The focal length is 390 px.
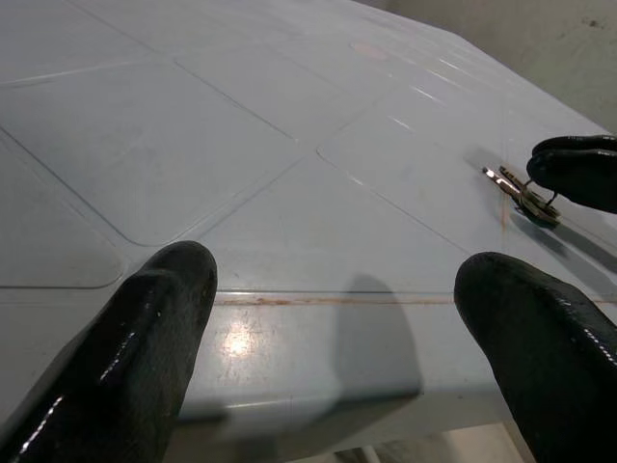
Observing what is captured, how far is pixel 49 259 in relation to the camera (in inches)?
4.06

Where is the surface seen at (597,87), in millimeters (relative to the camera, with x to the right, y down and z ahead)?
(617, -315, 849)

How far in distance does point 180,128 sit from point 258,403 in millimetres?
131

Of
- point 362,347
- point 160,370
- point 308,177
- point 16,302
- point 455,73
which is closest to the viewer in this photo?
point 160,370

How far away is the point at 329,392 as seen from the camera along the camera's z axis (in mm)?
102

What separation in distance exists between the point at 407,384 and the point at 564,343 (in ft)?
0.18

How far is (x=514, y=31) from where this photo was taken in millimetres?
1020

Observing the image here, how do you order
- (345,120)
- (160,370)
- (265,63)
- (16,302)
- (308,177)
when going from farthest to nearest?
(265,63) → (345,120) → (308,177) → (16,302) → (160,370)

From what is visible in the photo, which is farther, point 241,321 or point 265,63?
point 265,63

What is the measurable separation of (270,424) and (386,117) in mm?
231

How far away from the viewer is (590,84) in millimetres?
860

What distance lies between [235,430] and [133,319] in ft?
0.15

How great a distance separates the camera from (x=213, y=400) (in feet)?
0.29

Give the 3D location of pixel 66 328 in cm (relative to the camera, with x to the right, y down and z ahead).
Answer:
(-5.8, 2.3, 9.0)

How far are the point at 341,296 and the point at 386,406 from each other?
0.117 feet

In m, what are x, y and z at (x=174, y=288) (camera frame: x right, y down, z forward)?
(-0.026, 0.011, 0.074)

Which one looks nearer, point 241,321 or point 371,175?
point 241,321

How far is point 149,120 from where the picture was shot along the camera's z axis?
0.17 metres

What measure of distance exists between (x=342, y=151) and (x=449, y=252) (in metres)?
0.08

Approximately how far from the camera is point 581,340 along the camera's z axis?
63 millimetres

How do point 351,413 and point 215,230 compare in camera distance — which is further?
point 215,230

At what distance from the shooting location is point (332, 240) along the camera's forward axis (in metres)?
0.15

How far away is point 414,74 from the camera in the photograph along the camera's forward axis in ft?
1.33
